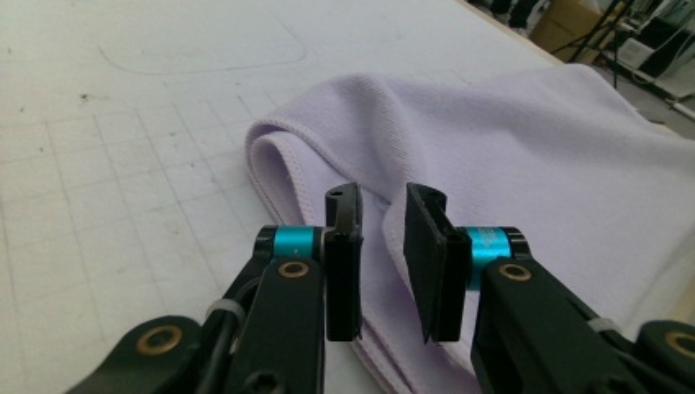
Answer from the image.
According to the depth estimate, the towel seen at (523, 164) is 9.8 in from the camera.
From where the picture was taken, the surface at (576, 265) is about 7.9 in away.
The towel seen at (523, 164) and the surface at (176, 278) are 8.9 in apart.
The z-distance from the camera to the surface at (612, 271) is 8.0 in.
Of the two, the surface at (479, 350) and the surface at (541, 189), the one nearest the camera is the surface at (479, 350).
